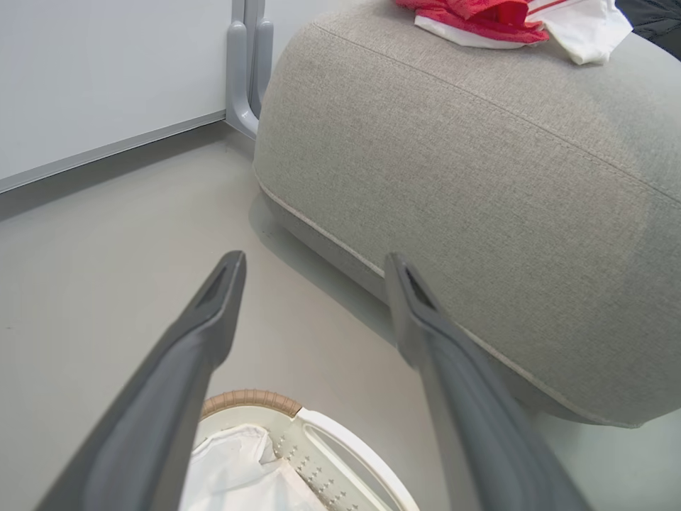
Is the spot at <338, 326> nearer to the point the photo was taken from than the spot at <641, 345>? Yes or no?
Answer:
No.
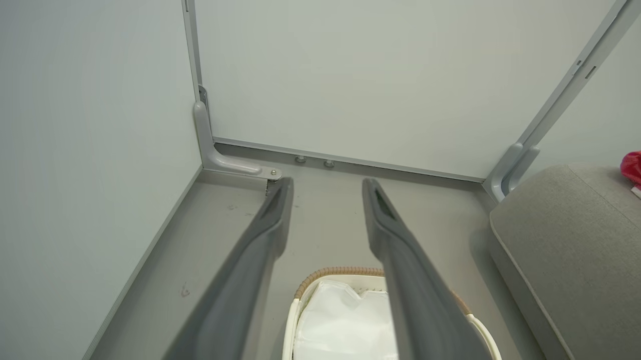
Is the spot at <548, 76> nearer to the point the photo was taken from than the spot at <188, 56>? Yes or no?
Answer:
No.
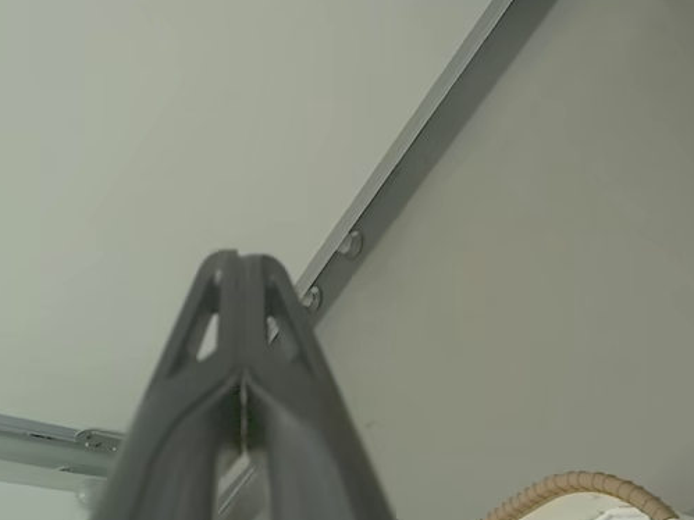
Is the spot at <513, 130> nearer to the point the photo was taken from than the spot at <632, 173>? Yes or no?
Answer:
No.
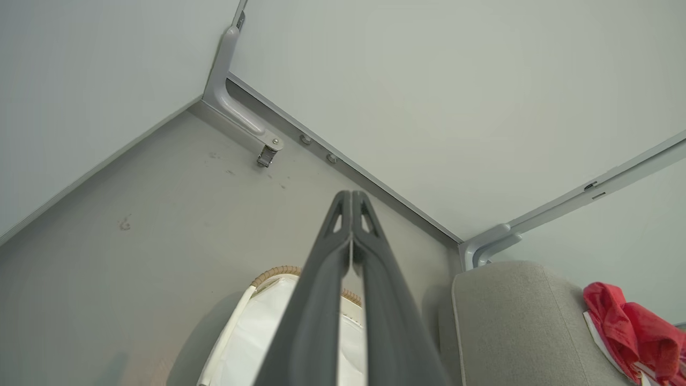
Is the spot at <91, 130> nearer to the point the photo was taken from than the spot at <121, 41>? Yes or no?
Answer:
No.
